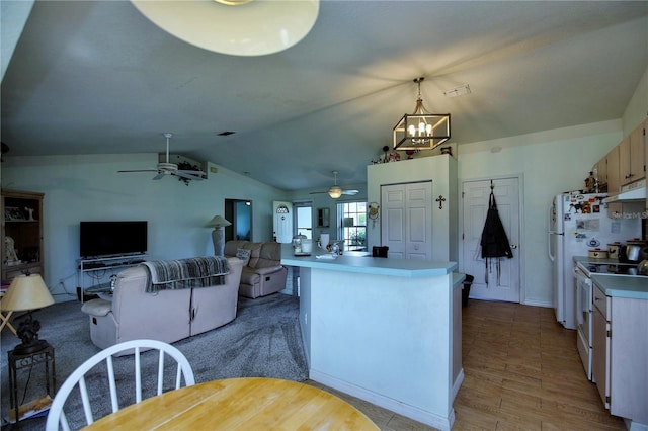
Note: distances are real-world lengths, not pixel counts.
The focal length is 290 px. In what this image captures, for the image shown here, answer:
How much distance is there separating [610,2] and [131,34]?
3.27m

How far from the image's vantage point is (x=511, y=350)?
298 centimetres

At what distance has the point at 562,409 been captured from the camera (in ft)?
6.77

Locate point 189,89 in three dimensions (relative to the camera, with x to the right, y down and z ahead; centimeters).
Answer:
(-135, -127, 295)

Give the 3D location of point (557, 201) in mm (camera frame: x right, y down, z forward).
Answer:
(2956, -173, 3713)

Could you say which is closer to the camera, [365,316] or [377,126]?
[365,316]

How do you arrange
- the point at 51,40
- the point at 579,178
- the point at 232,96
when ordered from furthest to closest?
1. the point at 579,178
2. the point at 232,96
3. the point at 51,40

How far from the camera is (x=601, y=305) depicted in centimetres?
202

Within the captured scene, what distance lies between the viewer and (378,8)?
191 cm

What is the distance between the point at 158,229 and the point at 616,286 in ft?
23.2

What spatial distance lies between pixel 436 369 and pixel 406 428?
0.41 m

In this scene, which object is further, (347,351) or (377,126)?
(377,126)

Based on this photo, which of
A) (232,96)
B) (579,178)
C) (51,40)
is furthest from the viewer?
(579,178)

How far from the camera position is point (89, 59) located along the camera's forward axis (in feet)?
7.01

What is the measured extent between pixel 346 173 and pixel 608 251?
4990mm

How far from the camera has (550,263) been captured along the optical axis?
437cm

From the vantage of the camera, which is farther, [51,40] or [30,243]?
[30,243]

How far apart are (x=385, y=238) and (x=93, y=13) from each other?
4.49 m

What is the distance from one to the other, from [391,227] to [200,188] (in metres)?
4.72

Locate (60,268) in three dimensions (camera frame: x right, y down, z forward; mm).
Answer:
(-4530, 913, 5035)

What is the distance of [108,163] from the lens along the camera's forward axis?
5.59 metres

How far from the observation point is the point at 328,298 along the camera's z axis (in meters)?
2.32

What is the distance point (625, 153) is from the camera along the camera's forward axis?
105 inches
